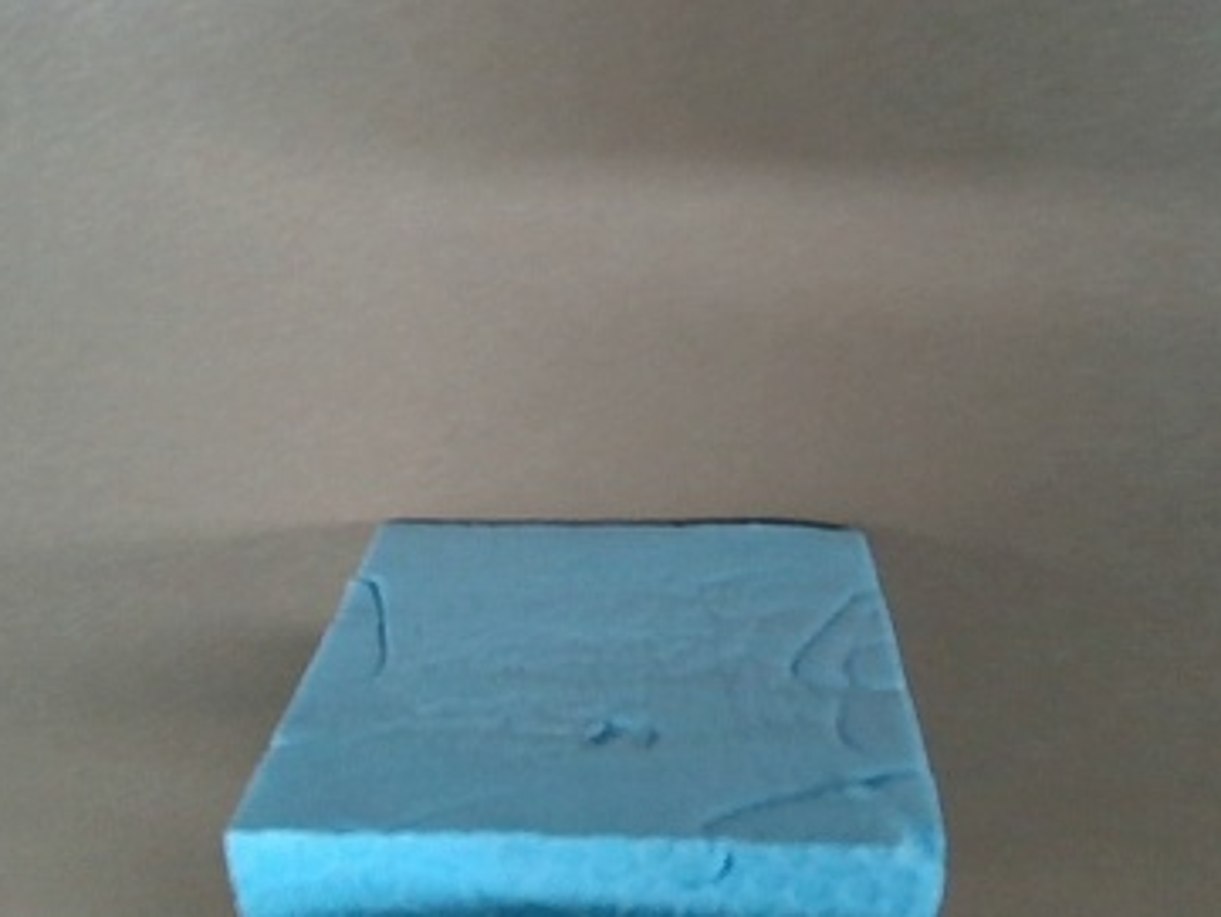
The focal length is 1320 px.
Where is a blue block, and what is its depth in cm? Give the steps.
Location: (586, 840)
Edge pixels: (235, 878), (941, 878)
Apparent size = 941 - 235 = 706 px
Actual size ~ 6.0 cm
Depth = focal length * actual size / apparent size = 1320 * 6.0 / 706 = 11.2 cm
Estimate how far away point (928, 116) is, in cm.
14.2
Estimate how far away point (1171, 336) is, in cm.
15.2
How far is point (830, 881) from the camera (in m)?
0.111
